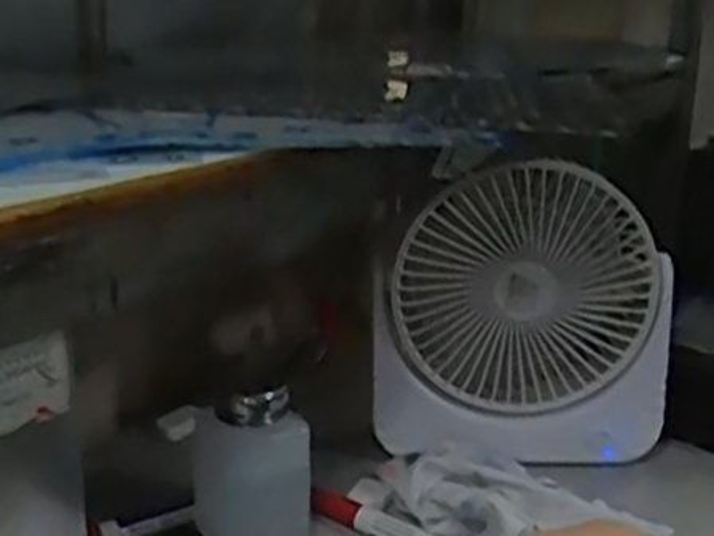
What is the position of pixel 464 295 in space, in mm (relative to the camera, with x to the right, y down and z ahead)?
(69, 18, 634)

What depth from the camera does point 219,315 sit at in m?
0.804

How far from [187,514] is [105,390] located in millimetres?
171

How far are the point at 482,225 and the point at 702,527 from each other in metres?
0.232

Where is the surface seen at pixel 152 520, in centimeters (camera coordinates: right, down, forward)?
(-11.9, 14.6, 57.6)

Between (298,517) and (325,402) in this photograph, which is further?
(325,402)

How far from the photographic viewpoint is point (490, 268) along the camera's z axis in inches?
24.60

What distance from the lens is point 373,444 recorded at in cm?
67.1

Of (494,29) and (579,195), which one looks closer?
(579,195)

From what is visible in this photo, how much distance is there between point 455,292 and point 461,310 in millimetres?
15

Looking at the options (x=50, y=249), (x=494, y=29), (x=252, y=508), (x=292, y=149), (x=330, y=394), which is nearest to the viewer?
(x=50, y=249)

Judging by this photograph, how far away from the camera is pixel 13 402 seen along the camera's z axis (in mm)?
450

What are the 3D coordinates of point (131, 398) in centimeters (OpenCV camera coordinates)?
(-17.1, 9.9, 75.5)

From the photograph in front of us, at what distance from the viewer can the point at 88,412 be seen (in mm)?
722

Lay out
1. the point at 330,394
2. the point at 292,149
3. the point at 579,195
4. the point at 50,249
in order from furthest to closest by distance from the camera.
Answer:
1. the point at 330,394
2. the point at 579,195
3. the point at 292,149
4. the point at 50,249

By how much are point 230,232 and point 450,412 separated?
29.5 cm

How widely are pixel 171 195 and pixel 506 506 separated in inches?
11.55

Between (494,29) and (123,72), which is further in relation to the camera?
(494,29)

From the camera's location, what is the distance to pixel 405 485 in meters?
0.622

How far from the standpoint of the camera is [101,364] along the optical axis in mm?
718

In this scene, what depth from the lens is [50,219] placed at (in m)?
0.318

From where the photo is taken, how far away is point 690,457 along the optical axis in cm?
67.6

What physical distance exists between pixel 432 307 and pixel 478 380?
0.200ft
